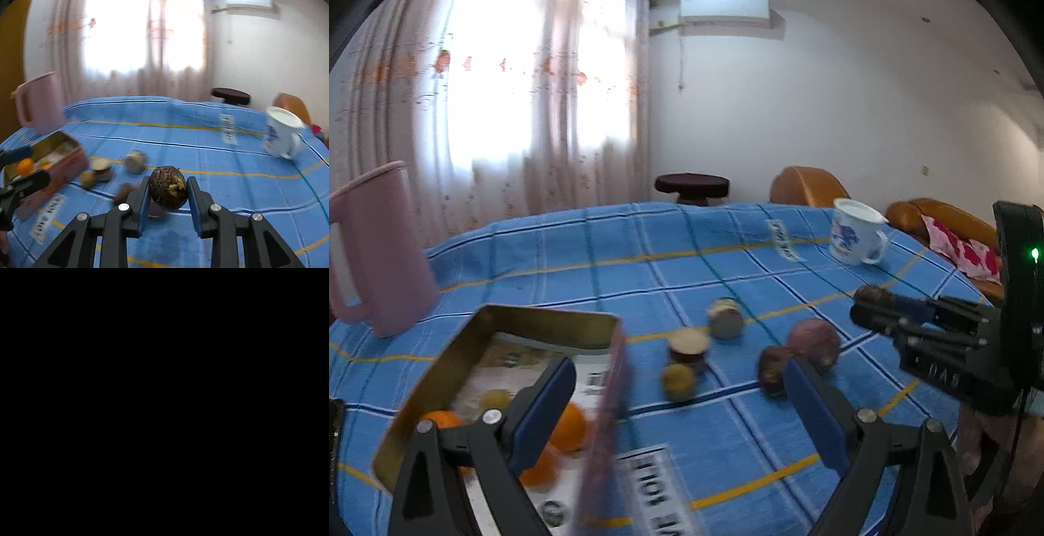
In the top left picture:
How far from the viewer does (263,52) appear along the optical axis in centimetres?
154.2

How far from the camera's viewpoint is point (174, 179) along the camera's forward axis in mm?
101

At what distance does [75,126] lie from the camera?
413 mm

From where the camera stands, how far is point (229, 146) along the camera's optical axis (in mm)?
298

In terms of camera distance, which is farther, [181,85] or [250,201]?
[181,85]

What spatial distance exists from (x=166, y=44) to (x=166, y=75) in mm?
382

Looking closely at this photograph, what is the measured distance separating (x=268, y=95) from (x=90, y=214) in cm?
251.5

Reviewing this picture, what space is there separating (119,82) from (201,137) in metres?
1.14

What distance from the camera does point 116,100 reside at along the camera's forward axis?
0.45 m

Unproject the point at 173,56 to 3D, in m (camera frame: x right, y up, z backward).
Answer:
(0.107, 0.965, -1.550)

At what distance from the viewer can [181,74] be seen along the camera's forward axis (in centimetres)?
177.2

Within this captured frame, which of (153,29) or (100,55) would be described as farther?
(153,29)

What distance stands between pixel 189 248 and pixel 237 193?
11.0 centimetres

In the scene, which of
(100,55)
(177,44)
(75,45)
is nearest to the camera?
(75,45)

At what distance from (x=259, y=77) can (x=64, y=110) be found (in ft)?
8.15

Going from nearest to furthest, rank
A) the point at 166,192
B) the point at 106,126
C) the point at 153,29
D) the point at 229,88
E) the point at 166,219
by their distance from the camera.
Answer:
the point at 166,192 → the point at 166,219 → the point at 106,126 → the point at 153,29 → the point at 229,88

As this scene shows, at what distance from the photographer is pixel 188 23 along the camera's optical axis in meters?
1.50

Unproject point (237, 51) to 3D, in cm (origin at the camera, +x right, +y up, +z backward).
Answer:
(120.3, 141.9, -184.7)

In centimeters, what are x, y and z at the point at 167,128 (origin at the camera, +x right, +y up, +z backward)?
(0.8, 1.5, -36.9)

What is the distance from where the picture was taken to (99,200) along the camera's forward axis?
176mm

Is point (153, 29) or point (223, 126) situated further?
point (153, 29)

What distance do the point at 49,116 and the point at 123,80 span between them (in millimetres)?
958

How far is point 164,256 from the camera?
4.28 inches
